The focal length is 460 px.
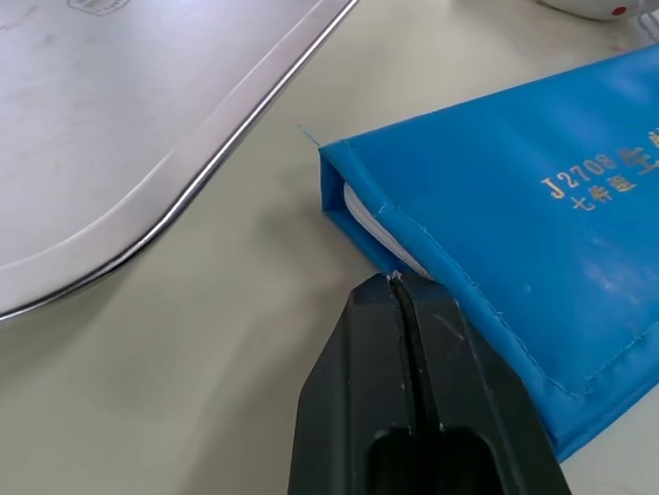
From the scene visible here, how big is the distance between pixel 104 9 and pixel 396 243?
0.530 ft

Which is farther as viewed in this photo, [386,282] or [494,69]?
[494,69]

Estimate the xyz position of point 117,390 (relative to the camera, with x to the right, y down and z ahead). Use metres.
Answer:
(-0.043, 0.029, 0.095)

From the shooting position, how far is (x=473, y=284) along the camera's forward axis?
3.60 inches

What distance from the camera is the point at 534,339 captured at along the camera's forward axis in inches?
3.39

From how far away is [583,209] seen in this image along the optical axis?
0.363ft

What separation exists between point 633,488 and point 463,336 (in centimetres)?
5.9

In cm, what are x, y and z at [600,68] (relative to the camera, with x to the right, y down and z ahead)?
(9.5, -6.3, 15.4)

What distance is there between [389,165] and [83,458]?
0.088 metres

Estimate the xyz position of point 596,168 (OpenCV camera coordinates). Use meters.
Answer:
(0.073, -0.021, 0.121)

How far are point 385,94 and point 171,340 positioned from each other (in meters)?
0.119

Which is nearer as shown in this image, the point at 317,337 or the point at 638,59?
the point at 317,337

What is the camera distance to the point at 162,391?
0.096m

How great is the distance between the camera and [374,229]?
106 millimetres

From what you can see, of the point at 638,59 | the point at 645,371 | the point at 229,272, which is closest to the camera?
the point at 645,371

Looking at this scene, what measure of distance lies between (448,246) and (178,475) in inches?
2.75

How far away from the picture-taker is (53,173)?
0.121 m

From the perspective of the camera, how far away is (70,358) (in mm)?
98

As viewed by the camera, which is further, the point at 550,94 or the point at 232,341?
the point at 550,94

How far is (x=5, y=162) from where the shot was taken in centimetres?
12.3

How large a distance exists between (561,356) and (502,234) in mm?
29

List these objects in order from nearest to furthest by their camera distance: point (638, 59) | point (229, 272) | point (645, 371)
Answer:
1. point (645, 371)
2. point (229, 272)
3. point (638, 59)

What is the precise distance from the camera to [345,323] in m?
0.075
